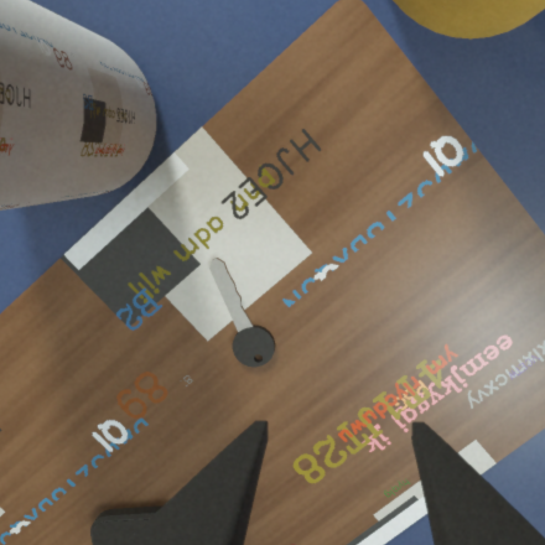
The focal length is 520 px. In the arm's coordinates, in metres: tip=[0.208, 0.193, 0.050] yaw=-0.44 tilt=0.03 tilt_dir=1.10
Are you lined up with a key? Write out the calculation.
Key: pixel (248, 332)
Going straight down, the gripper lands at: (340, 305)
Error right in the picture ~ -0.041 m
Error up in the picture ~ -0.012 m
Picture right, in the arm's axes = (cos(yaw), sin(yaw)) = (cos(-0.44), sin(-0.44)) = (0.905, -0.426)
Picture up, in the arm's axes = (-sin(yaw), cos(yaw)) = (0.426, 0.905)
Move = error right * picture right + error up * picture up = -0.041 * (0.905, -0.426) + (-0.012) * (0.426, 0.905) = (-0.042, 0.007) m
New position = tip + move = (0.208, 0.193) + (-0.042, 0.007) = (0.166, 0.200) m
Length of the move = sqrt((-0.042)**2 + 0.007**2) = 0.043 m
Lined up (within 0.02 m)? 0.043 >= 0.02, so no
